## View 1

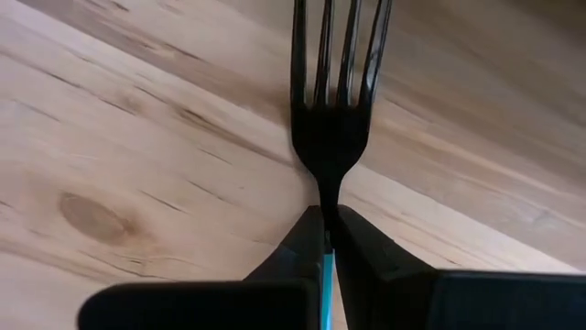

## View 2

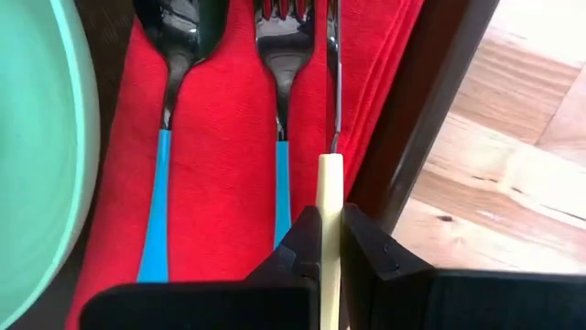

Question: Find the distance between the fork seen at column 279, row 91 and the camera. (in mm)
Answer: 130 millimetres

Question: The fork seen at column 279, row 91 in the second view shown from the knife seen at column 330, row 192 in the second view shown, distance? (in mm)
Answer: 56 millimetres

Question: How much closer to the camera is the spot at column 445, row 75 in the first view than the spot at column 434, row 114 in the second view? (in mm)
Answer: 45 millimetres

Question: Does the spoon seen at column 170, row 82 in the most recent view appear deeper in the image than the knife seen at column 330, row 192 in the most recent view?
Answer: Yes

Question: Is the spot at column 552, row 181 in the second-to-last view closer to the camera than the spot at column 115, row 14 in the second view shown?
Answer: Yes

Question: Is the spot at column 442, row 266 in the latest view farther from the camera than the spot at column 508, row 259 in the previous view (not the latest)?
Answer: Yes

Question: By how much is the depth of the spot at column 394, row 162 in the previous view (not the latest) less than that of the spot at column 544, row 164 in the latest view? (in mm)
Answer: 43 millimetres

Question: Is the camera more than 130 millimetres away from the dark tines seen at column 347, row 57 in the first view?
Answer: No

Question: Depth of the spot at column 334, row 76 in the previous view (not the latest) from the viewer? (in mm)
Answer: 85 millimetres

